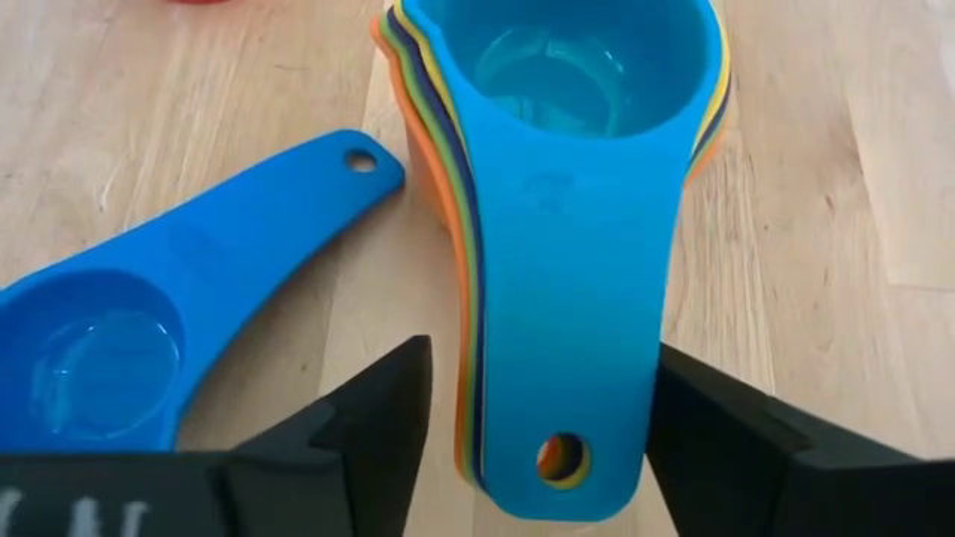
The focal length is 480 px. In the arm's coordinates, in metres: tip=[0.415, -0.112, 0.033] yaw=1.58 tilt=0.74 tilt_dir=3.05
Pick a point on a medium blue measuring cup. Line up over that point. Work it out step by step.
Medium blue measuring cup: pixel (124, 319)
Spot straight below the gripper: (526, 354)
Gap right in the picture ≈ -0.103 m
Gap up in the picture ≈ 0.012 m
Picture right, in the arm's axes = (cos(yaw), sin(yaw)) = (cos(1.58), sin(1.58)) = (-0.009, 1.000)
Picture up, in the arm's axes = (-sin(yaw), cos(yaw)) = (-1.000, -0.009)
Move = gap right * picture right + gap up * picture up = -0.103 * (-0.009, 1.000) + 0.012 * (-1.000, -0.009) = (-0.011, -0.103) m
Goal = tip + move = (0.415, -0.112) + (-0.011, -0.103) = (0.404, -0.215) m
Distance to move = sqrt((-0.011)^2 + (-0.103)^2) = 0.104 m
Lined up to begin with (within 0.02 m)? 0.104 >= 0.02, so no
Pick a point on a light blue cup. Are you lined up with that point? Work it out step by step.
Light blue cup: pixel (582, 79)
Spot straight below the gripper: (526, 354)
Gap right in the picture ≈ 0.016 m
Gap up in the picture ≈ 0.071 m
Picture right, in the arm's axes = (cos(yaw), sin(yaw)) = (cos(1.58), sin(1.58)) = (-0.009, 1.000)
Picture up, in the arm's axes = (-sin(yaw), cos(yaw)) = (-1.000, -0.009)
Move = gap right * picture right + gap up * picture up = 0.016 * (-0.009, 1.000) + 0.071 * (-1.000, -0.009) = (-0.071, 0.015) m
Goal = tip + move = (0.415, -0.112) + (-0.071, 0.015) = (0.344, -0.097) m
Distance to move = sqrt((-0.071)^2 + 0.015^2) = 0.073 m
Lined up (within 0.02 m)? 0.073 >= 0.02, so no
